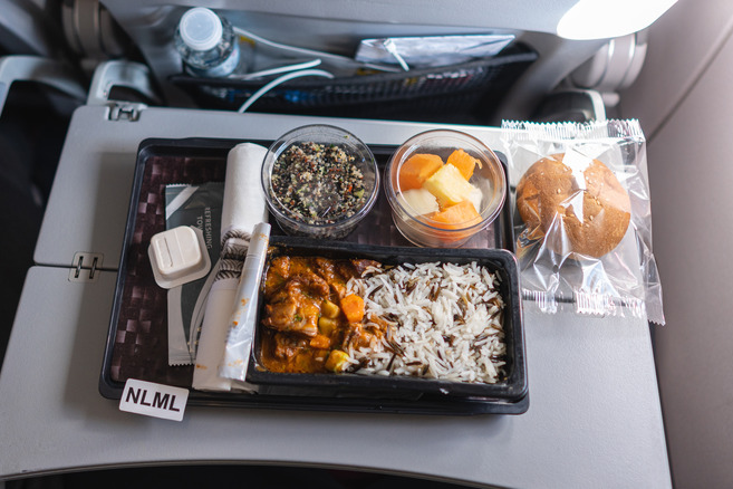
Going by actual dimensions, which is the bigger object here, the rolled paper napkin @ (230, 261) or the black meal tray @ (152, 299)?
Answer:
black meal tray
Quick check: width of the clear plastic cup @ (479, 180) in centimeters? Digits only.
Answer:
8.9
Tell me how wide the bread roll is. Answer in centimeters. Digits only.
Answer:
8.6
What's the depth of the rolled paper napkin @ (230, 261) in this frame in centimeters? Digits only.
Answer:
40.9
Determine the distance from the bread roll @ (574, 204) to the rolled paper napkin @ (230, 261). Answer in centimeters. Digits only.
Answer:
24.9
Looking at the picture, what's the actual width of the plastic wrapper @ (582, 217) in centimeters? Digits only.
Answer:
10.3
